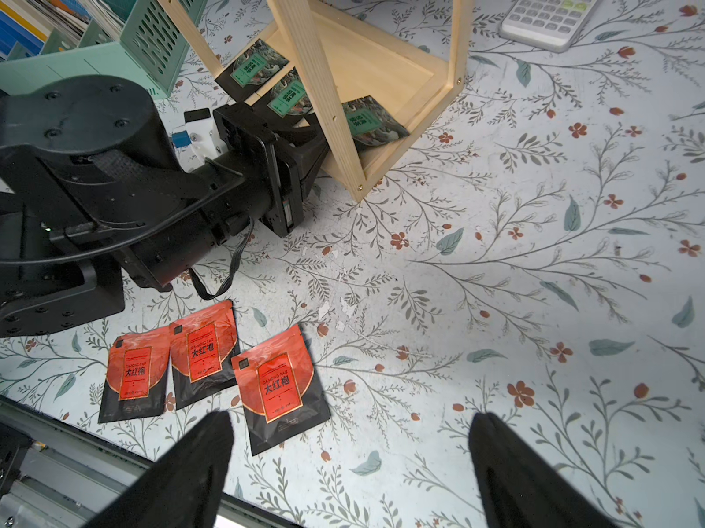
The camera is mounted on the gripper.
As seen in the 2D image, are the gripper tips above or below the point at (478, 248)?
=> Below
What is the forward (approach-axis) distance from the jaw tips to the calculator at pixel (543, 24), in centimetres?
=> 35.5 cm
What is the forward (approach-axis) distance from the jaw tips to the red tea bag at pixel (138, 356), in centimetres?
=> 19.0 cm
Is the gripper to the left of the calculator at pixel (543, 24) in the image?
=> Yes
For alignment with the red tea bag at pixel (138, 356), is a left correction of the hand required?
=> Yes
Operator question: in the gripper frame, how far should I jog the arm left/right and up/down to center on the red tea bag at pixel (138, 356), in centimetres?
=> Left by 24.6 cm and down by 15.6 cm
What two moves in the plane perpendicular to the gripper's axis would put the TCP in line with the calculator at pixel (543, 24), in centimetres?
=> Right by 21.6 cm and up by 16.1 cm
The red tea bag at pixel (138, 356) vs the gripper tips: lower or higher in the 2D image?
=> Higher
